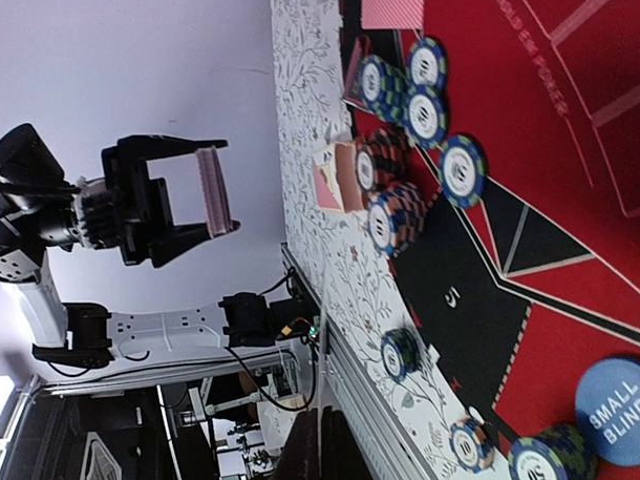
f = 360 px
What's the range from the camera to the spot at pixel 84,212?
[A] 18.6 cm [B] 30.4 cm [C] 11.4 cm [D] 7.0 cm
[A]
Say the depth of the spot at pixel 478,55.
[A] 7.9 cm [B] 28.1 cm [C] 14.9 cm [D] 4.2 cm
[C]
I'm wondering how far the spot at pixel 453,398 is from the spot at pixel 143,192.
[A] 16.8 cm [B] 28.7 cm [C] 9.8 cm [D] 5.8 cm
[B]
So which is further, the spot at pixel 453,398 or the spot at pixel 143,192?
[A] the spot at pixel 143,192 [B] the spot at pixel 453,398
[A]
